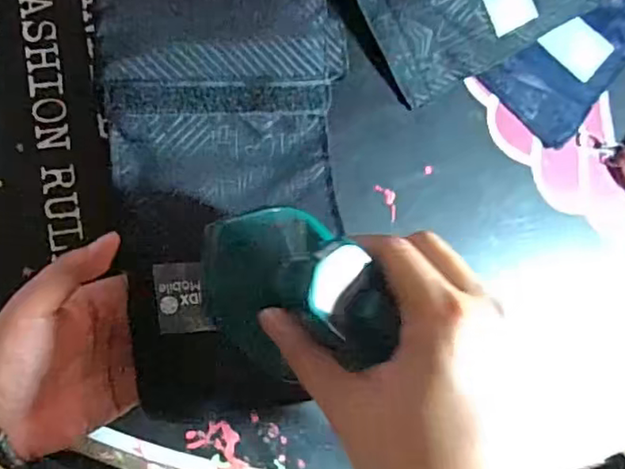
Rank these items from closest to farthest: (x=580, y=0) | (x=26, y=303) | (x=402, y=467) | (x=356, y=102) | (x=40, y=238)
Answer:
(x=402, y=467) < (x=26, y=303) < (x=40, y=238) < (x=356, y=102) < (x=580, y=0)

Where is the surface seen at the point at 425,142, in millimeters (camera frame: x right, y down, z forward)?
(79, -66, 456)

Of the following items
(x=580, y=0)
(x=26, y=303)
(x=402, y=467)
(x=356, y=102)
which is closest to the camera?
(x=402, y=467)

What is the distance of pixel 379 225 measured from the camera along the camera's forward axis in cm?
44.1

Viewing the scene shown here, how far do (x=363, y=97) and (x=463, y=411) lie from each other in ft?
0.834

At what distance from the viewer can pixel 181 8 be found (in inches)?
14.49

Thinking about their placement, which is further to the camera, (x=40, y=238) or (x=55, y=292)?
(x=40, y=238)

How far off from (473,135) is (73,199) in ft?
0.950

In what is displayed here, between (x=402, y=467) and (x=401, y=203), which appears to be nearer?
(x=402, y=467)

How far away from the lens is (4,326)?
0.970 ft

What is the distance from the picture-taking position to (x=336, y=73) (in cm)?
39.9

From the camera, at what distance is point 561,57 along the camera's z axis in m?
0.491

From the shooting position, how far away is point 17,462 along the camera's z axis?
0.309 m

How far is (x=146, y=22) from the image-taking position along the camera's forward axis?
357 mm

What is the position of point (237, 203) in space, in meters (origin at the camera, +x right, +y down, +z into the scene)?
(-0.047, -0.019, 0.375)

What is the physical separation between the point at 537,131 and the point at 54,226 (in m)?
0.354

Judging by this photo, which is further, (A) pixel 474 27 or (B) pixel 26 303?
(A) pixel 474 27

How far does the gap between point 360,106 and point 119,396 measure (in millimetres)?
255

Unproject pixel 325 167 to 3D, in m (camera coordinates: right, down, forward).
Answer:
(0.007, -0.043, 0.396)

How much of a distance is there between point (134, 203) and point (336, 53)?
16.0cm

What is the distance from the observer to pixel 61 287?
0.302 meters

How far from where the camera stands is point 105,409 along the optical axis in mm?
351

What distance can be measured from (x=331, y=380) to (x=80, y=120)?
0.794ft
